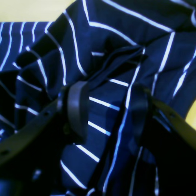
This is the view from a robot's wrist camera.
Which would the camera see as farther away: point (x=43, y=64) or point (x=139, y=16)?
Point (x=43, y=64).

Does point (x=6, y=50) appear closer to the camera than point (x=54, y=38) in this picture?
No.

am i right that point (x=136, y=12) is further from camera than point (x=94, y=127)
No.

